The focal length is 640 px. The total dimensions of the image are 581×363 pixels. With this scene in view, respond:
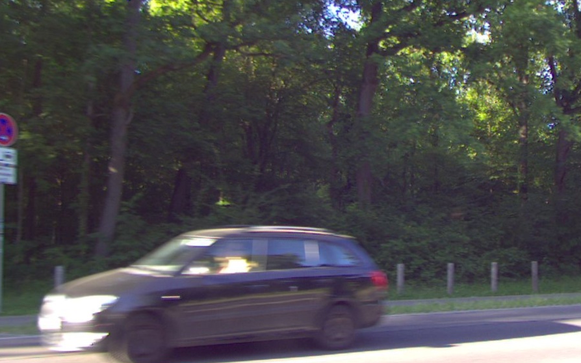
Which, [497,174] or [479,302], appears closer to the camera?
[479,302]

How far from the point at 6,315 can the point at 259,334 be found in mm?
5929

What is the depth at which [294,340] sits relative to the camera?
816 centimetres

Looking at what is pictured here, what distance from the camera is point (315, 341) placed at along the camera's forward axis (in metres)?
8.13

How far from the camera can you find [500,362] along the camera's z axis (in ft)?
23.0

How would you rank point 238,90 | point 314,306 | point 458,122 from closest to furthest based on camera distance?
point 314,306 < point 458,122 < point 238,90

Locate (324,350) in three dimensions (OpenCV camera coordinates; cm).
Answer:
(41, 194, 747)

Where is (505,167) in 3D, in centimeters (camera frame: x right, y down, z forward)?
(1207, -78, 3518)

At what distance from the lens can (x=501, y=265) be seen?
20.9 metres

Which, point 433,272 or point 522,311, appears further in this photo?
point 522,311

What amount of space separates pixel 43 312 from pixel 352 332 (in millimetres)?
6240

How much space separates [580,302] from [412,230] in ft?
24.7

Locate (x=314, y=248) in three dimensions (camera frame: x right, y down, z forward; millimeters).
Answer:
(341, 863, 8475)

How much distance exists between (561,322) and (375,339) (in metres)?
3.77

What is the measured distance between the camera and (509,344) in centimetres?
802

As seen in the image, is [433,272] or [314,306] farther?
[433,272]

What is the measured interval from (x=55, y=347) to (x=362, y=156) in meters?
14.6

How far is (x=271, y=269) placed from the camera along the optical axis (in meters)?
7.72

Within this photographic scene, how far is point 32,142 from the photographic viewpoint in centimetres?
1726

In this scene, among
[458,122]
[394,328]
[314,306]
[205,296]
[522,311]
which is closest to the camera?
[205,296]

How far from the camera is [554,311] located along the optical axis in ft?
36.9

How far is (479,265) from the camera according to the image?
20.4m

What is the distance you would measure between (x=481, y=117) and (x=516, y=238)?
52.7 ft
